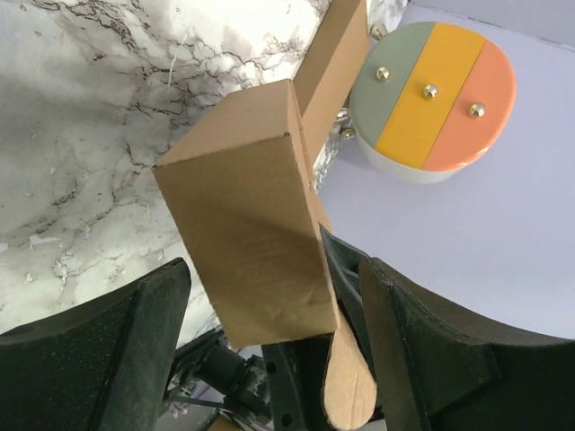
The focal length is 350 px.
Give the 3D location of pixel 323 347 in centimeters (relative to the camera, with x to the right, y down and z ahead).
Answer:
(2.3, 8.8, 24.4)

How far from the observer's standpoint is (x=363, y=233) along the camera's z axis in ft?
2.650

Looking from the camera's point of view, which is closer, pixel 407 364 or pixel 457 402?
pixel 457 402

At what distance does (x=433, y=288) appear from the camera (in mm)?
765

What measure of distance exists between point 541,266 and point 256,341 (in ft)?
2.479

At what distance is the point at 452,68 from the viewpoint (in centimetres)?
53.7

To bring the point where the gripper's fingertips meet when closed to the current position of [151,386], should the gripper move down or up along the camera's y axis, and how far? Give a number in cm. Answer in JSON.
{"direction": "down", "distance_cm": 3.1}

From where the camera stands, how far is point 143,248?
301mm

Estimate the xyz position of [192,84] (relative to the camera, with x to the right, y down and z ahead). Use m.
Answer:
(-0.074, -0.101, 0.263)

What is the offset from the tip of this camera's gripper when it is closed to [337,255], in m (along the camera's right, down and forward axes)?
(0.038, 0.005, 0.083)

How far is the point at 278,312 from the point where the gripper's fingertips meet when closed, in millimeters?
22

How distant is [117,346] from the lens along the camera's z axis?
0.278ft

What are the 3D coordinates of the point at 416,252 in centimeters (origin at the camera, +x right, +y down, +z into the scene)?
(27.8, 7.2, 77.8)

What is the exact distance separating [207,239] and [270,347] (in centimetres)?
12.0

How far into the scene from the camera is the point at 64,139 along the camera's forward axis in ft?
0.625

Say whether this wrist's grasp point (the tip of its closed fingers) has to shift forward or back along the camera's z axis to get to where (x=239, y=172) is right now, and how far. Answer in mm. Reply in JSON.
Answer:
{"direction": "back", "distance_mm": 27}

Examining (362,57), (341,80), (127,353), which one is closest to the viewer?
(127,353)

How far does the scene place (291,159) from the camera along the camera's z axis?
121 millimetres

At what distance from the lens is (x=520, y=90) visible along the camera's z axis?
0.725 m

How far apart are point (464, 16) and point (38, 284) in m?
0.889

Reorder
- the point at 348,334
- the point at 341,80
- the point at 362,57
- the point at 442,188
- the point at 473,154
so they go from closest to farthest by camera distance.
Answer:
1. the point at 348,334
2. the point at 341,80
3. the point at 362,57
4. the point at 473,154
5. the point at 442,188

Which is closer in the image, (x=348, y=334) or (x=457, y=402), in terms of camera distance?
(x=457, y=402)

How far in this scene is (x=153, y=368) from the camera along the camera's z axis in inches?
4.17

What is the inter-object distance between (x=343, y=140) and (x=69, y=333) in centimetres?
79.4

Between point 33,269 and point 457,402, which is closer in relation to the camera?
point 457,402

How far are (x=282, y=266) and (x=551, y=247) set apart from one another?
2.531 feet

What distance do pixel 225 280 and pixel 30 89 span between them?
13.1 cm
